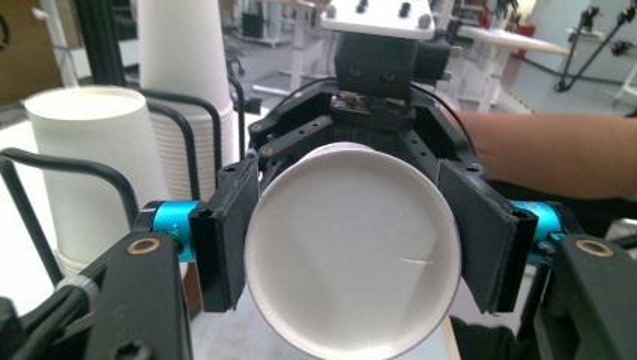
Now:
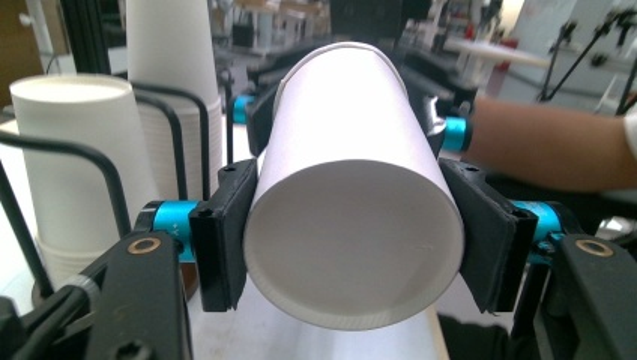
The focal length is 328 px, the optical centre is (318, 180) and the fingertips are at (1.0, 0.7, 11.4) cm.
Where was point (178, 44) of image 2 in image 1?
[189, 50]
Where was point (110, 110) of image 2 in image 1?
[124, 125]
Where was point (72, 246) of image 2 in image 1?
[90, 259]
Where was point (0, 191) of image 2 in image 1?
[20, 205]
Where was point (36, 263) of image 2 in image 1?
[57, 274]
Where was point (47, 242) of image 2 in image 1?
[66, 254]
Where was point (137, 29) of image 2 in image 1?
[149, 33]
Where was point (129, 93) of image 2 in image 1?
[143, 107]
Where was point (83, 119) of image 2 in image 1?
[97, 135]
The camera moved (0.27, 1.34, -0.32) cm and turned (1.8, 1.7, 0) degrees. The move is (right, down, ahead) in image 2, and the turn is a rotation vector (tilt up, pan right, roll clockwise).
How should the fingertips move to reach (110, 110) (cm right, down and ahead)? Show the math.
Match in image 1: (124, 125)
Lens distortion: small
Without the rotation = (124, 125) rotated by (-1.8, -1.7, 0) degrees = (112, 135)
Shift in y = 135 - 110 = 25 px
Pixels from centre = 135 - 180 = -45 px
Depth = (focal length · move down - pixels from centre · move ahead) / shift = (328 · 1.34 - (-45) · (-0.32)) / 25 = (439.52 - 14.4) / 25 = 425.12 / 25 = 17.0 cm
Right of the camera = (x - centre x) · depth / focal length = (110 - 318) · 17.0 / 328 = -10.8 cm
Down from the camera = (y - centre y) · depth / focal length = (110 - 180) · 17.0 / 328 = -3.6 cm
From the fingertips = (right, down, depth) - fingertips = (-10.8, -3.6, 17.0) - (1.0, 0.7, 11.4) = (-11.8, -4.3, 5.6) cm
Between the fingers? no
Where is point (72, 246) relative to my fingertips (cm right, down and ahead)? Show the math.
Match in image 1: (90, 259)
Lens distortion: small
Without the rotation = (90, 259) rotated by (-1.8, -1.7, 0) degrees = (73, 272)
Shift in y = 272 - 246 = 26 px
Pixels from centre = 272 - 180 = 92 px
Depth = (focal length · move down - pixels from centre · move ahead) / shift = (328 · 1.34 - 92 · (-0.32)) / 26 = (439.52 - (-29.44)) / 26 = 468.96 / 26 = 18.0 cm
Right of the camera ≈ -13.7 cm
Down from the camera ≈ 3.7 cm
From the fingertips = (right, down, depth) - fingertips = (-13.7, 3.7, 18.0) - (1.0, 0.7, 11.4) = (-14.7, 3.0, 6.6) cm
Between the fingers? no
